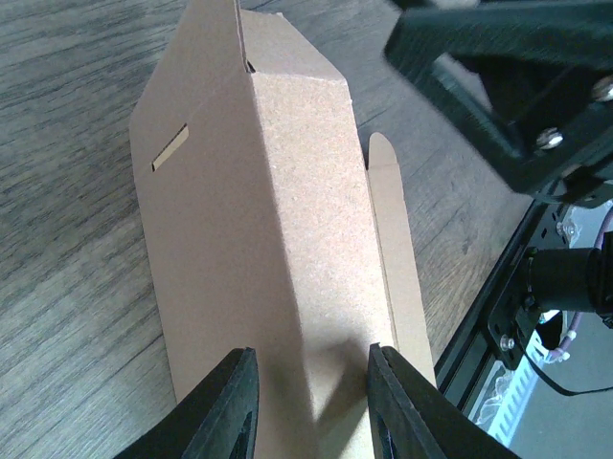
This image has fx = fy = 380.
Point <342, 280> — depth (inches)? About 3.6 in.
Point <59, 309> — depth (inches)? About 6.6 in.
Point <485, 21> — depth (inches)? About 3.9 in.
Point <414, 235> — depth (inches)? About 12.3 in.
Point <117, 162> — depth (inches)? About 7.4 in.
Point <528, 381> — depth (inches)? About 15.3 in.
